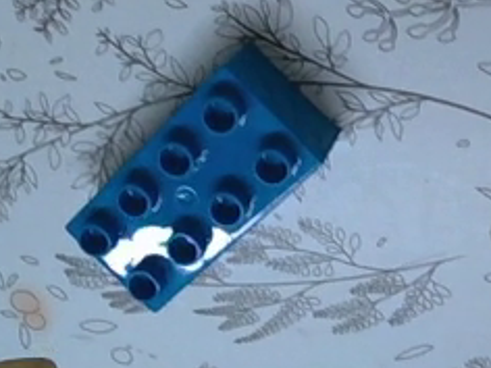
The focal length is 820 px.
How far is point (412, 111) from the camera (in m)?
0.192
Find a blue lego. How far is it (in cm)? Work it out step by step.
Location: (204, 177)
Endpoints: (112, 272), (299, 85)
Apparent size = sqrt((299 - 112)^2 + (272 - 85)^2) = 264 px
Real size ≈ 6.5 cm
Distance = focal length * real size / apparent size = 820 * 6.5 / 264 = 20.2 cm
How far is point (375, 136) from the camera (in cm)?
19.6
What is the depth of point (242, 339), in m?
0.223
